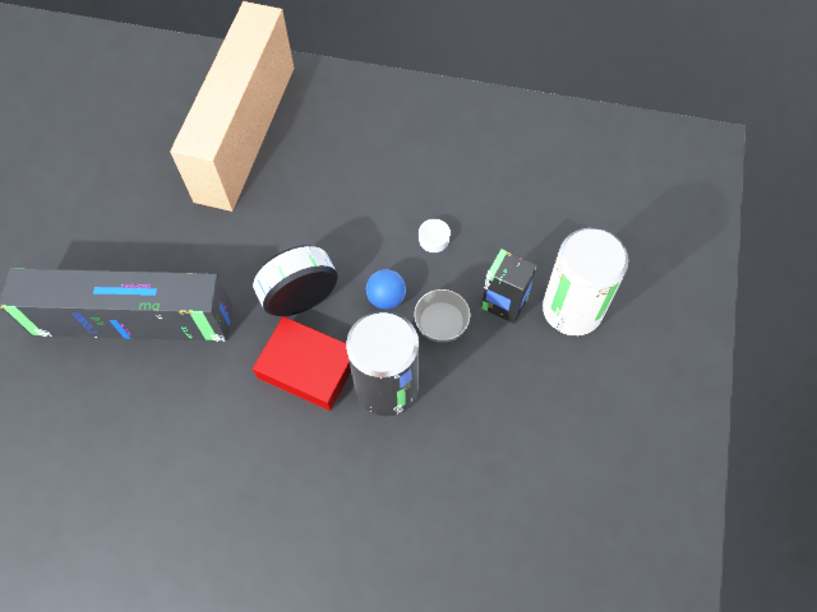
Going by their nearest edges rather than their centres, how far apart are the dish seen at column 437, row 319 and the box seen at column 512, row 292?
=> 17mm
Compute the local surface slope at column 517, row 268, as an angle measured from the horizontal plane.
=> 0 degrees
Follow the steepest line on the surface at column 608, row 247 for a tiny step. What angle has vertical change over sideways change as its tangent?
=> 0 degrees
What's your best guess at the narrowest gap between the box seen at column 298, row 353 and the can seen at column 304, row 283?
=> 6mm
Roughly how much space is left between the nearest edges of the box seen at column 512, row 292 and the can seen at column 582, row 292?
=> 17mm
